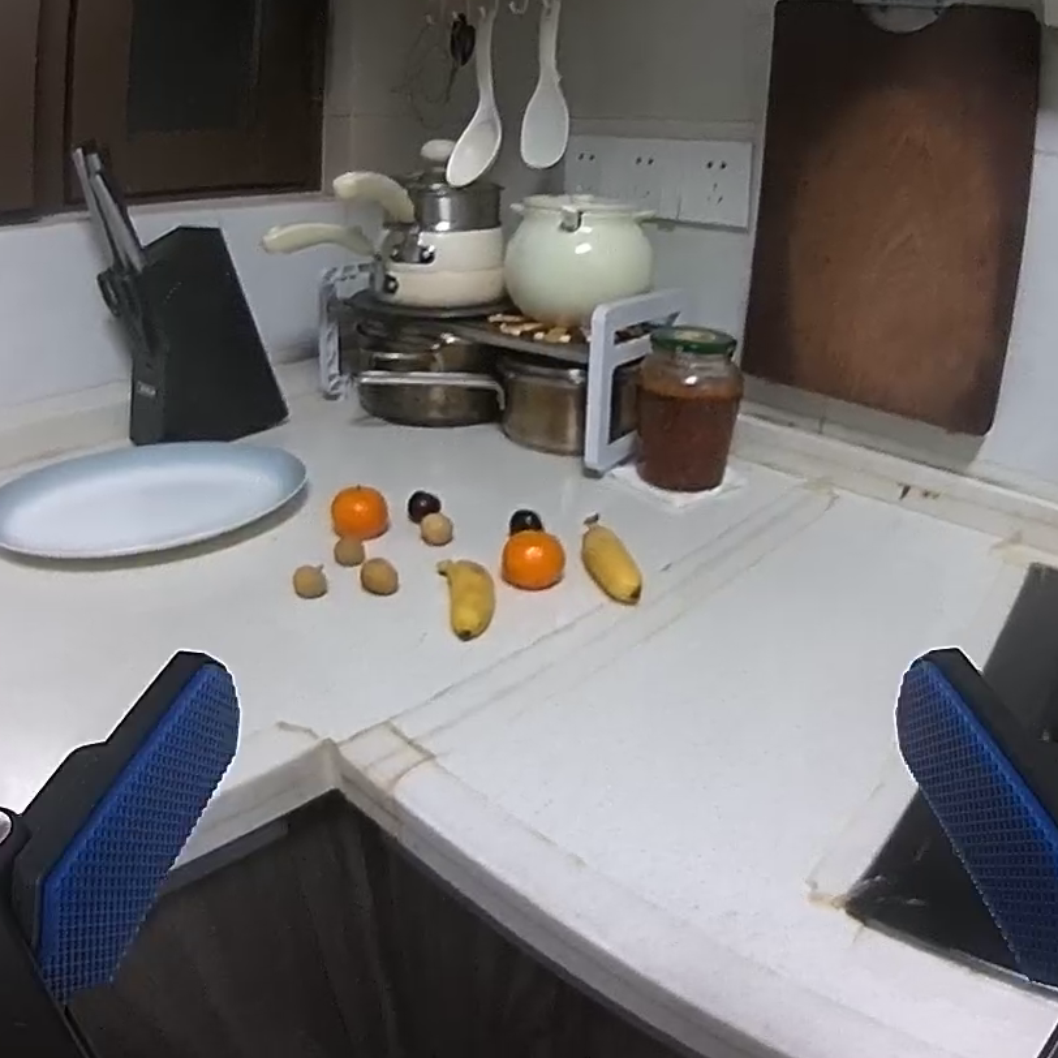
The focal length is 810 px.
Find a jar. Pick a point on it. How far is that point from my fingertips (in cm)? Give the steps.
Where the fingertips would meet: at (571, 641), depth ≈ 12.9 cm
Jar: at (687, 374), depth ≈ 73.0 cm
Ahead = object depth − fingertip depth = 73.0 − 12.9 = 60.1 cm
Right of the fingertips ≈ 11.1 cm
Down from the fingertips ≈ -7.8 cm
Straight-line distance = √(ahead² + right² + down²) = √(60.1² + 11.1² + (-7.8)²) = 61.6 cm
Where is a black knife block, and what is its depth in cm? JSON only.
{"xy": [202, 368], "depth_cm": 77.8}
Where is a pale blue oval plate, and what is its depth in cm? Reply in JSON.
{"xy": [123, 503], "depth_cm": 65.7}
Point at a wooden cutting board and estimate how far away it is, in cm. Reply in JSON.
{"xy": [897, 145], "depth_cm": 66.5}
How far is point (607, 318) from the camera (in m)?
0.728
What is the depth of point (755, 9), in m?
0.744
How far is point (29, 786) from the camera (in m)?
0.326
